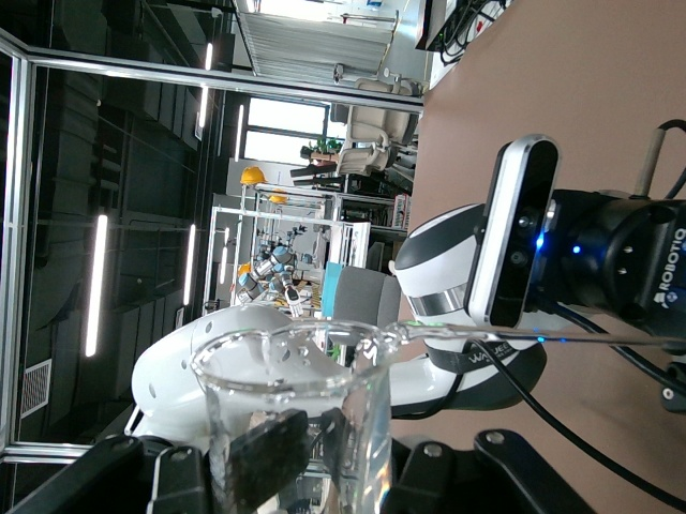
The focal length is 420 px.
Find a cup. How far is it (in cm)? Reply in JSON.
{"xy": [301, 420], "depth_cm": 10.0}
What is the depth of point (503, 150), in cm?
18.8
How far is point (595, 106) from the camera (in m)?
0.478
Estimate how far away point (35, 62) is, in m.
1.149
